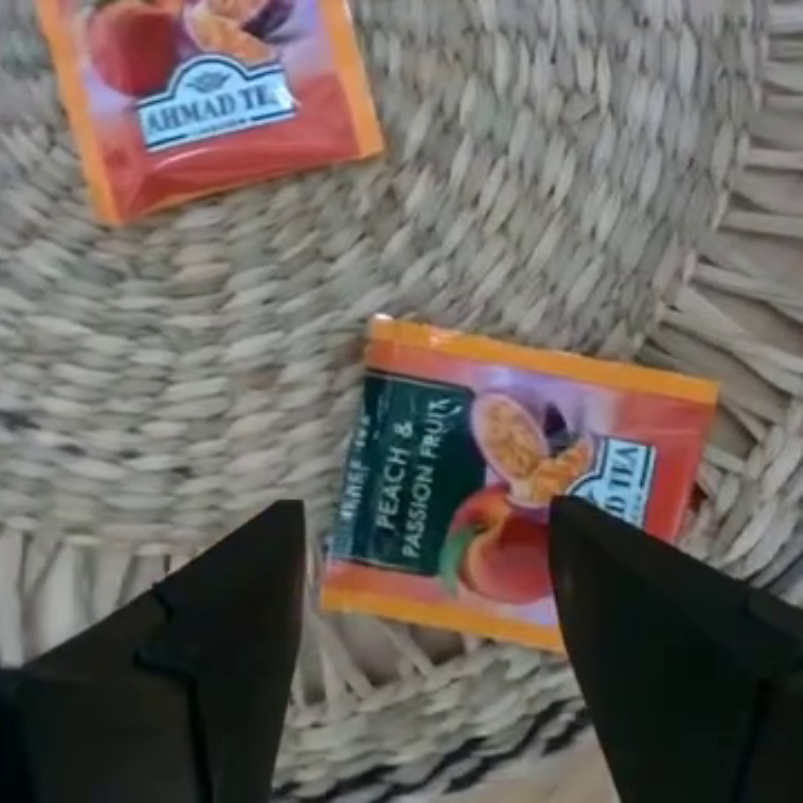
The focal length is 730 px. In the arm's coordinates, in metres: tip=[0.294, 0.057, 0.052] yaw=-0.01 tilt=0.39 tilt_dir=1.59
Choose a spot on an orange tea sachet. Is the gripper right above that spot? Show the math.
Orange tea sachet: at (502, 424)
Going straight down, the gripper lands at: (416, 505)
Gap right in the picture ≈ 0.019 m
Gap up in the picture ≈ 0.017 m
Picture right, in the arm's axes = (cos(yaw), sin(yaw)) = (cos(-0.01), sin(-0.01)) = (1.000, -0.010)
Picture up, in the arm's axes = (-sin(yaw), cos(yaw)) = (0.010, 1.000)
Move = gap right × picture right + gap up × picture up = 0.019 × (1.000, -0.010) + 0.017 × (0.010, 1.000) = (0.019, 0.017) m
Target = tip + move = (0.294, 0.057) + (0.019, 0.017) = (0.313, 0.074) m
Length of the move = √(0.019² + 0.017²) = 0.025 m
Lined up (within 0.02 m)? 0.025 ≥ 0.02, so no
